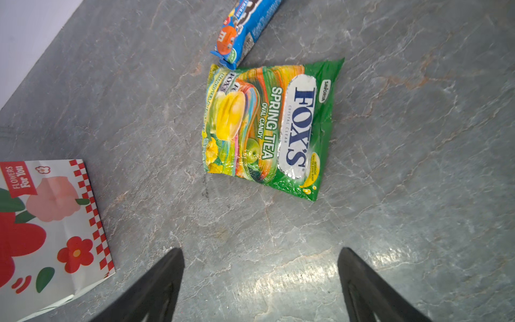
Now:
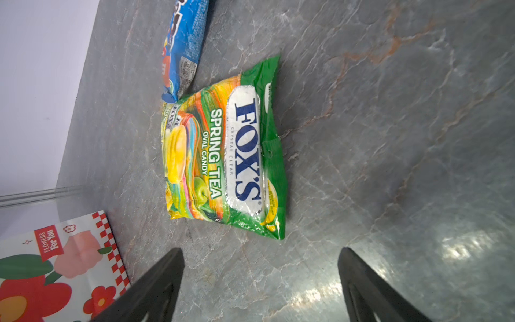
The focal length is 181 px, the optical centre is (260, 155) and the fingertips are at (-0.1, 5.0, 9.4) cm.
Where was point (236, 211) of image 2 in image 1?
[281, 173]
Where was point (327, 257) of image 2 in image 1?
[344, 219]
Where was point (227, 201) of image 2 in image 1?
[277, 163]
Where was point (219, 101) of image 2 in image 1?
[281, 81]
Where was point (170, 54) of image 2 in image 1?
[240, 26]
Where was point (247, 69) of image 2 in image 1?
[306, 63]
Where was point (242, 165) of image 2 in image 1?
[296, 137]
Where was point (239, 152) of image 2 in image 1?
[294, 126]
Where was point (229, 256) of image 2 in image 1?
[250, 215]
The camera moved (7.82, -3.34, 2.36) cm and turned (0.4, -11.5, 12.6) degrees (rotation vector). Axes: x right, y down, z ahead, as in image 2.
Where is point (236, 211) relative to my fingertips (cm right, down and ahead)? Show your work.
Same point in image 1: (281, 173)
Lens distortion: small
Corrected for the turn = (281, 173) rotated by (-0.4, 11.5, -12.6) degrees = (323, 166)
Parallax in x = 323 − 236 = 87 px
Pixels from centre = 323 − 260 = 63 px
Depth = (focal length × move right − pixels from centre × move ahead) / parallax = (181 × 7.82 − 63 × 2.36) / 87 = (1415.42 − 148.68) / 87 = 1266.74 / 87 = 14.6 cm
Right of the camera ≈ -1.9 cm
Down from the camera ≈ 4.2 cm
From the fingertips = (right, down, depth) − fingertips = (-1.9, 4.2, 14.6) − (-0.1, 5.0, 9.4) = (-1.8, -0.8, 5.2) cm
Between the fingers? no
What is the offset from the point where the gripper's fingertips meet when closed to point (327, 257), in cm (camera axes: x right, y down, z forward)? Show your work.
Same point in image 1: (344, 219)
Lens distortion: small
Corrected for the turn = (344, 219) rotated by (-0.4, 11.5, -12.6) degrees = (408, 202)
Parallax in x = 408 − 327 = 81 px
Pixels from centre = 408 − 260 = 148 px
Depth = (focal length × move right − pixels from centre × move ahead) / parallax = (181 × 7.82 − 148 × 2.36) / 81 = (1415.42 − 349.28) / 81 = 1066.14 / 81 = 13.2 cm
Right of the camera ≈ 4.9 cm
Down from the camera ≈ 7.0 cm
From the fingertips = (right, down, depth) − fingertips = (4.9, 7.0, 13.2) − (-0.1, 5.0, 9.4) = (5.0, 2.0, 3.8) cm
Between the fingers? no
